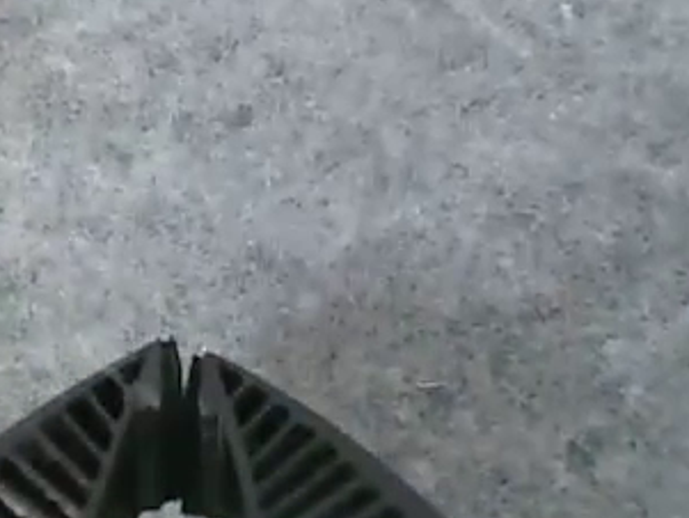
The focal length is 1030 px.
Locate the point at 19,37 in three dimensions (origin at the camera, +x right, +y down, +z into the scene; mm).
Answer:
(-63, -43, 194)

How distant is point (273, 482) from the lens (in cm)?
10.7

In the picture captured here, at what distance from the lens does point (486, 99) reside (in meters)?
0.186

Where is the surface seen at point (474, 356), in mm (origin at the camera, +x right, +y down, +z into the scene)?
(21, 16, 171)

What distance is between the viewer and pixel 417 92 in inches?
7.35

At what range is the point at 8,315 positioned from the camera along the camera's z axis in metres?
0.176

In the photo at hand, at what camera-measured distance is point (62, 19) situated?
195mm

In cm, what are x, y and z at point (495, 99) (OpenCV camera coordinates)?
(2.7, -2.8, 18.6)

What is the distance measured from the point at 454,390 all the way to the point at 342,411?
0.018m

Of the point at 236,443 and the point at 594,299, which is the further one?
the point at 594,299

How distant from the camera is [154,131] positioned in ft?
0.611

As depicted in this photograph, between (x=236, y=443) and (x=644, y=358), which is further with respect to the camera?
(x=644, y=358)

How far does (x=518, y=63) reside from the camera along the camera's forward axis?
0.188 meters

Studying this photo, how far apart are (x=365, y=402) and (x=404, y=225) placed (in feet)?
0.102

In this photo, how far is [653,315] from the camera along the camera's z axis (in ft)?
0.564

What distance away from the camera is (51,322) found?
175 millimetres

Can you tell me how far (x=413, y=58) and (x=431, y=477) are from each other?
0.075 m

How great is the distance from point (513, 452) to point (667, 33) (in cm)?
8.0

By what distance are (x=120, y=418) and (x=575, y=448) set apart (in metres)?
0.078

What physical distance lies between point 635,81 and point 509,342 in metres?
0.053
